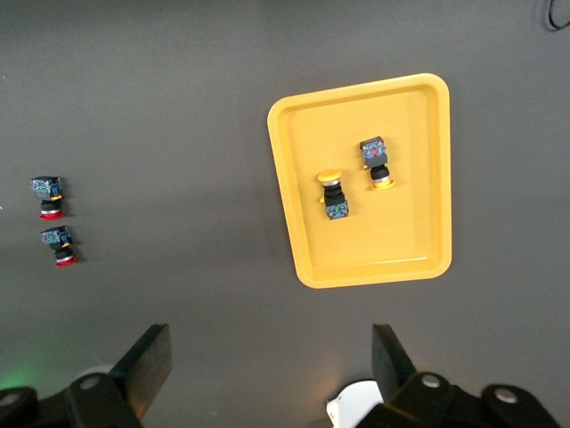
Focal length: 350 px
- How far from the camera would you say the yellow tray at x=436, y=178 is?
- About 0.543 m
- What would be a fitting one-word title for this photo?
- Sorting
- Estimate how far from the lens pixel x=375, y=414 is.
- About 0.084 m
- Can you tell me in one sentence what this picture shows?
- A yellow tray holding two small dark objects with yellow ends sits on a grey surface, with two similar red-ended objects to its left and dark gripper parts along the bottom edge.
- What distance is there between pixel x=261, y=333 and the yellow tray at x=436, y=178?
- About 0.452 m
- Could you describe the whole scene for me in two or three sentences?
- The camera looks down on a plain grey surface with a yellow tray on the right side, and two small dark objects with yellow ends lie inside it. Two similar objects with red ends lie outside the tray on the left. Black mechanical parts reach in from the bottom edge, with a white piece visible near the right one.
